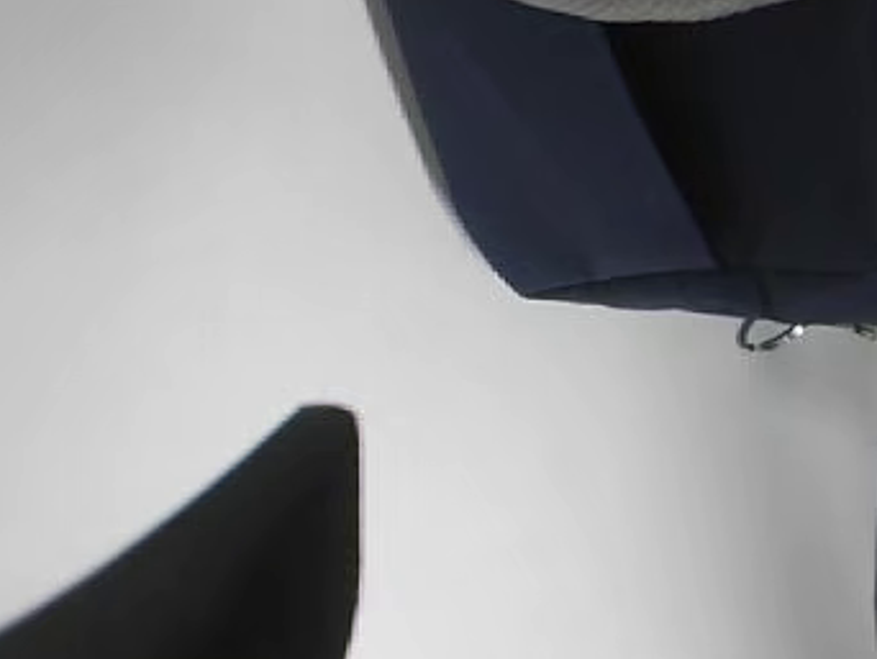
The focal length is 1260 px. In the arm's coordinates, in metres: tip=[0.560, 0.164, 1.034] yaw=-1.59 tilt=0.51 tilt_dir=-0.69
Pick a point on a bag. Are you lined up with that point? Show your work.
Bag: at (688, 62)
Spot straight below the gripper: (337, 336)
Gap right in the image ≈ 0.043 m
Gap up in the image ≈ 0.059 m
Image right, in the arm's axes = (cos(yaw), sin(yaw)) = (cos(-1.59), sin(-1.59)) = (-0.019, -1.000)
Image up, in the arm's axes = (-sin(yaw), cos(yaw)) = (1.000, -0.019)
Move = gap right × image right + gap up × image up = 0.043 × (-0.019, -1.000) + 0.059 × (1.000, -0.019) = (0.058, -0.044) m
Goal = tip + move = (0.560, 0.164) + (0.058, -0.044) = (0.618, 0.120) m
Distance to move = √(0.058² + (-0.044)²) = 0.073 m
Lined up (within 0.02 m)? 0.073 ≥ 0.02, so no
